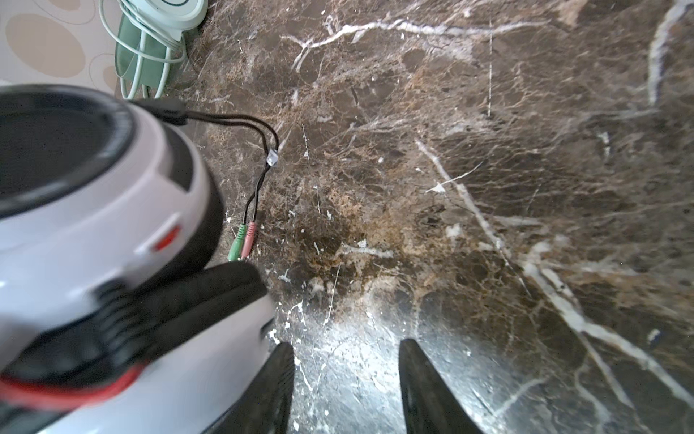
the spot at [150, 124] observed depth ... 10.2 centimeters
distance from camera to the spot at [470, 192] ... 14.4 centimeters
real distance the spot at [552, 241] to the spot at [519, 60] ... 9.7 centimeters
the spot at [281, 252] depth (from camera) ... 21.7 centimeters
farther from viewpoint the spot at [519, 60] vs the spot at [165, 128] ... the spot at [519, 60]
depth reading for the spot at [552, 241] ... 12.2 centimeters
distance camera to the spot at [256, 388] ... 6.8 centimeters
